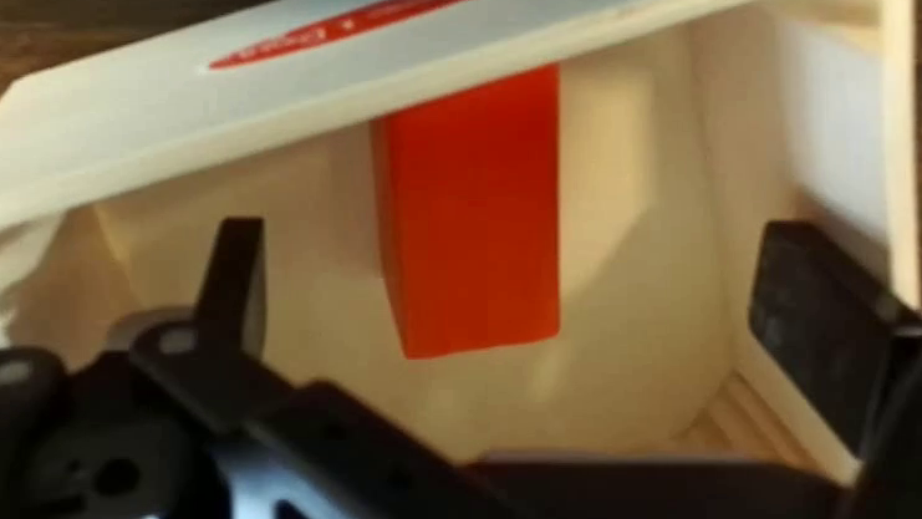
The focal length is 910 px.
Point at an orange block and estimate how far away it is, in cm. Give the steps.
Position in the image: (479, 212)
Edges: (380, 223), (559, 205)
Apparent size = √((559 - 380)² + (223 - 205)²) = 180 px
Actual size ≈ 3.1 cm
Depth = focal length · actual size / apparent size = 910 · 3.1 / 180 = 15.7 cm
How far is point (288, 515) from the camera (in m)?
0.094
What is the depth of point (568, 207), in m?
0.190
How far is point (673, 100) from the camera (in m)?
0.182
